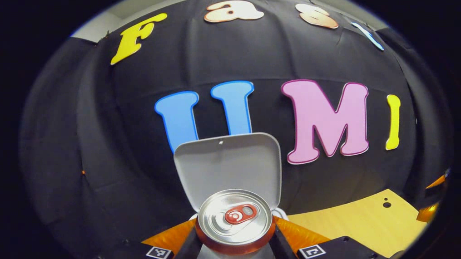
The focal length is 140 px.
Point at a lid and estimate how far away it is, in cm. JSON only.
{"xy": [232, 161], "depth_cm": 26.6}
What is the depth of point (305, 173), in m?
0.476
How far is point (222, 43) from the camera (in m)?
0.377
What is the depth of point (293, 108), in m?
0.412
